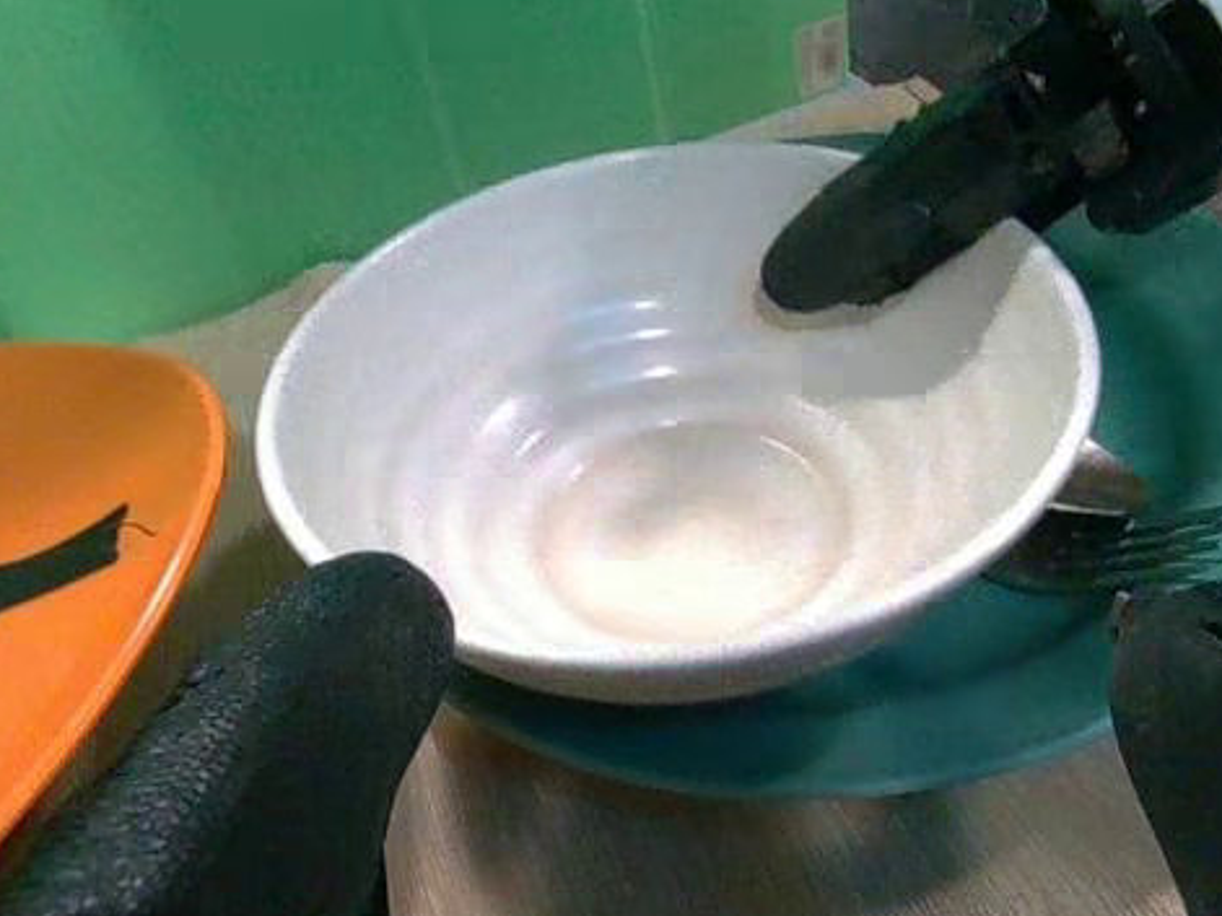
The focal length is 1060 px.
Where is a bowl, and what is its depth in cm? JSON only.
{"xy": [668, 491], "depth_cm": 24.6}
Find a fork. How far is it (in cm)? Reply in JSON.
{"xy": [1072, 551], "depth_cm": 22.1}
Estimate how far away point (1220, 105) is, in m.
0.183
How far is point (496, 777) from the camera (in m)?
0.217
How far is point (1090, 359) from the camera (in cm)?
18.0
